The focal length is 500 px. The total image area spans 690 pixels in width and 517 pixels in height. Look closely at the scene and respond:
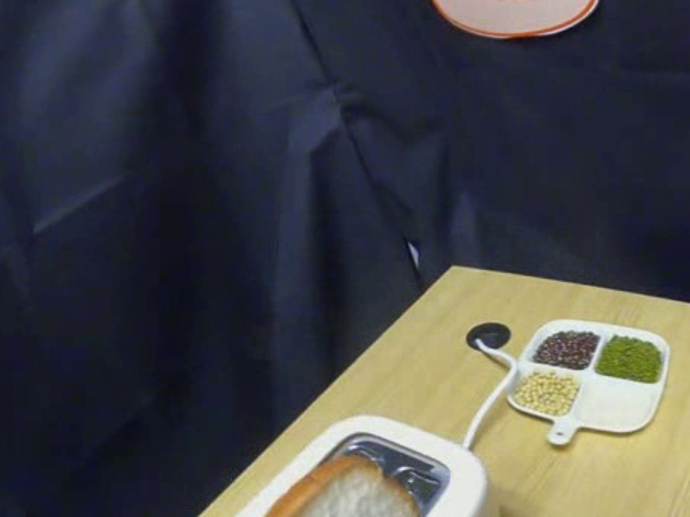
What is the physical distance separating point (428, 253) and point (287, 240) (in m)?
0.31

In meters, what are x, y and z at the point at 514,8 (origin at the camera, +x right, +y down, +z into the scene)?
(0.226, -0.451, 0.635)

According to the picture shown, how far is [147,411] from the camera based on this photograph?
0.86 metres

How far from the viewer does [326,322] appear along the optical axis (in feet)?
3.48

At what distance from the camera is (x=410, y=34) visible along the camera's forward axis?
832 mm

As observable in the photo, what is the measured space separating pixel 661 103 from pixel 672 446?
499 millimetres

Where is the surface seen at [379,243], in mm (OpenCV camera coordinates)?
(72, -38, 1060)

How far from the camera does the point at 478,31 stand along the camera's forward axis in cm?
71.4

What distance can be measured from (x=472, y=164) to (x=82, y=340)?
0.78m

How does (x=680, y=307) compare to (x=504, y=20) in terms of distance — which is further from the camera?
(x=504, y=20)

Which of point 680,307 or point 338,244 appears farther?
point 338,244

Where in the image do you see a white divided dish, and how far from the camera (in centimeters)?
[595,379], 45.1 centimeters

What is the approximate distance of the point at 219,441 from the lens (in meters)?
0.96

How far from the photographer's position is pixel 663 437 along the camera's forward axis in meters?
0.37

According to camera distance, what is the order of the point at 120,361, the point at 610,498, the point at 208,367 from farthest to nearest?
the point at 208,367, the point at 120,361, the point at 610,498

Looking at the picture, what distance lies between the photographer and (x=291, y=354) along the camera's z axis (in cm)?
104.0

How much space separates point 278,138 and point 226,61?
21.4cm

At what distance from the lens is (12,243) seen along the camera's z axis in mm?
674
